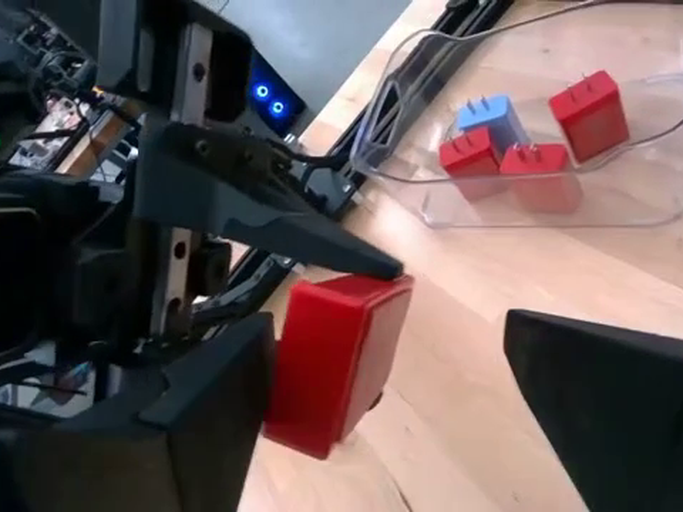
depth excess of the point at (x=295, y=485) over the point at (x=666, y=406) (centimeters) = 35
the point at (x=552, y=188)/the point at (x=491, y=67) farther from lens = point at (x=491, y=67)
depth to the point at (x=272, y=201) (centimeters) = 15
distant one of the point at (x=315, y=416), the point at (x=151, y=152) = point at (x=151, y=152)
the point at (x=491, y=67) to the point at (x=315, y=416) straight line (centimeters) = 52
the point at (x=151, y=152) ↔ the point at (x=295, y=485) distance (centimeters) = 36
